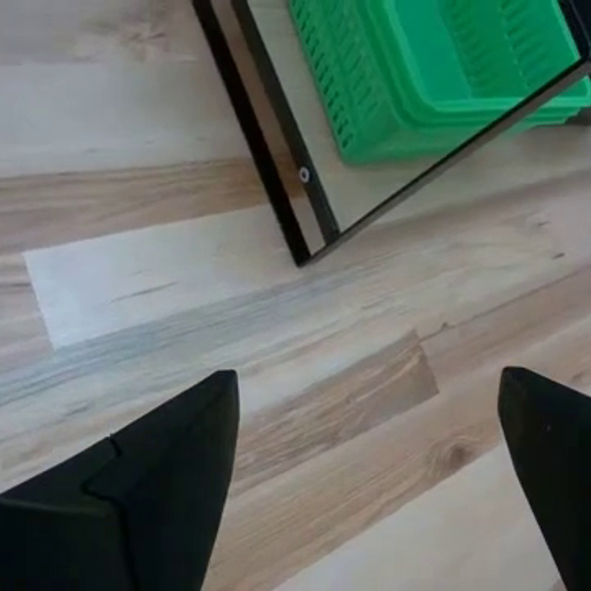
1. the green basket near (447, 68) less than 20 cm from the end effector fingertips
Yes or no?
No
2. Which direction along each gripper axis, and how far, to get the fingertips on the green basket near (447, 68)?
6.0 cm right / 7.7 cm up / 22.5 cm forward
